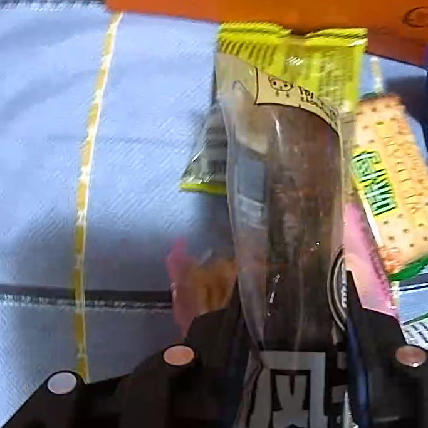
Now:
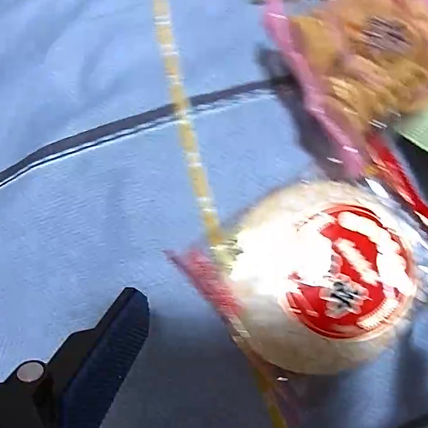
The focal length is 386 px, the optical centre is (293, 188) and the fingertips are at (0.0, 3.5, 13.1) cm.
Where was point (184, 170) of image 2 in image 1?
[72, 360]
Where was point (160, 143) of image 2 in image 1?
[55, 326]
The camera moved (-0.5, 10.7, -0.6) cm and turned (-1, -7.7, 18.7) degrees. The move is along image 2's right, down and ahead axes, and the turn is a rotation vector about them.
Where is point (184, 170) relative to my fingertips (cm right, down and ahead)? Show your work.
Match in image 1: (72, 360)
Lens distortion: too large to triangulate
Depth by eye ≈ 15.8 cm
Right of the camera ≈ -4.6 cm
Down from the camera ≈ -0.8 cm
From the fingertips = (right, down, depth) - fingertips = (-4.6, -0.8, 15.8) - (0.0, 3.5, 13.1) = (-4.6, -4.3, 2.7) cm
Between the fingers? no
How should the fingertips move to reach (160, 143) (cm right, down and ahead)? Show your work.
Match in image 1: (55, 326)
Lens distortion: too large to triangulate
Depth by eye ≈ 16.1 cm
Right of the camera ≈ -5.8 cm
Down from the camera ≈ -2.0 cm
From the fingertips = (right, down, depth) - fingertips = (-5.8, -2.0, 16.1) - (0.0, 3.5, 13.1) = (-5.8, -5.5, 3.0) cm
Between the fingers? no
